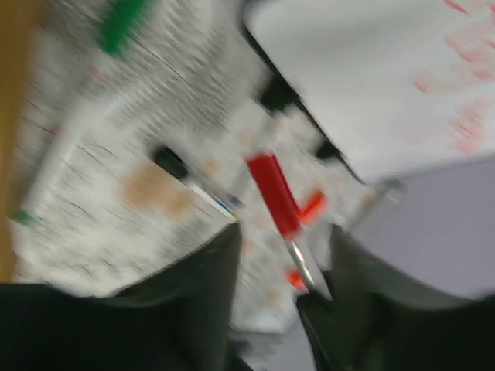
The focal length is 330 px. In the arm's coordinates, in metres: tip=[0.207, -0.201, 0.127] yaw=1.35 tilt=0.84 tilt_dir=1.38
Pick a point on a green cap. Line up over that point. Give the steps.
Green cap: at (116, 34)
Spot straight below the gripper: (282, 230)
Error right in the image ≈ 0.004 m
Error up in the image ≈ 0.053 m
Image right, in the arm's axes = (cos(yaw), sin(yaw)) = (cos(1.35), sin(1.35)) = (0.219, 0.976)
Image up, in the arm's axes = (-sin(yaw), cos(yaw)) = (-0.976, 0.219)
Move = error right × image right + error up × image up = 0.004 × (0.219, 0.976) + 0.053 × (-0.976, 0.219) = (-0.051, 0.016) m
Target = tip + move = (0.207, -0.201) + (-0.051, 0.016) = (0.156, -0.185) m
Length of the move = √((-0.051)² + 0.016²) = 0.053 m
Lined up before the move (within 0.02 m)? 0.053 ≥ 0.02, so no
